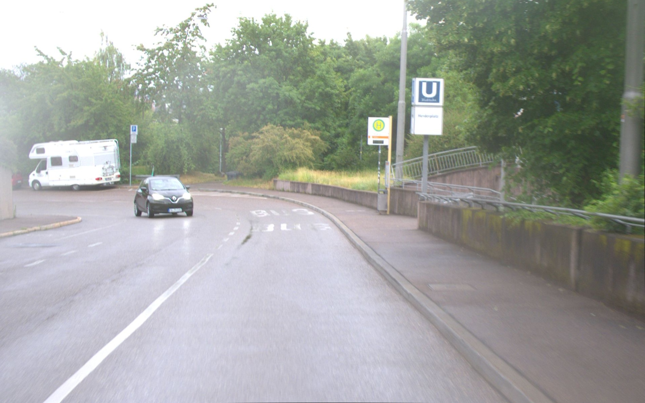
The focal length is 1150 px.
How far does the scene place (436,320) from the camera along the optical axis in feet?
39.8

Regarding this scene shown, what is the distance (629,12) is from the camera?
17.5m

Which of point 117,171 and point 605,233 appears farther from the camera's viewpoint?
point 117,171

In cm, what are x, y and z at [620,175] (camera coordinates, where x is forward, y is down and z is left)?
(1533, -30, -400)

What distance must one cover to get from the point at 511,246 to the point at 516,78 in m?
2.68

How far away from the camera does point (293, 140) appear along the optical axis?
208 feet

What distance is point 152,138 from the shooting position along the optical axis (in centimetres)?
7915

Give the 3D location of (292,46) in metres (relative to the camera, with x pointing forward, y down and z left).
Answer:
(68.68, -8.93, 1.64)

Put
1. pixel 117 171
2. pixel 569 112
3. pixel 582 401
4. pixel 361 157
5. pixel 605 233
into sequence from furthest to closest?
pixel 361 157 > pixel 117 171 > pixel 569 112 > pixel 605 233 > pixel 582 401

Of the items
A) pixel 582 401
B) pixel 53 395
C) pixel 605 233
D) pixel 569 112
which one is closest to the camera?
pixel 582 401

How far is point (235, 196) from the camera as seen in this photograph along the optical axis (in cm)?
5825

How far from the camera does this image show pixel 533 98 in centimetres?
1799

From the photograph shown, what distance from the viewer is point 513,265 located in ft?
59.3

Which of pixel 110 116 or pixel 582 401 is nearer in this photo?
pixel 582 401

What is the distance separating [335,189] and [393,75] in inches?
882

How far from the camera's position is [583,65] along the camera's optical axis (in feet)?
57.4

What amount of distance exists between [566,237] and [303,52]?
55061 millimetres

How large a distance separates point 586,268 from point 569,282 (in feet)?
2.78

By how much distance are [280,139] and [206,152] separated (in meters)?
11.7

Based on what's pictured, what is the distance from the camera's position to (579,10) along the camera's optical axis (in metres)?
17.5

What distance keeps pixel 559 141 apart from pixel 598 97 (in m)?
0.92

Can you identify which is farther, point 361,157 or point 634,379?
point 361,157

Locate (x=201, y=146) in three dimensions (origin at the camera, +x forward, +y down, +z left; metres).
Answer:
(73.45, -3.25, 7.57)
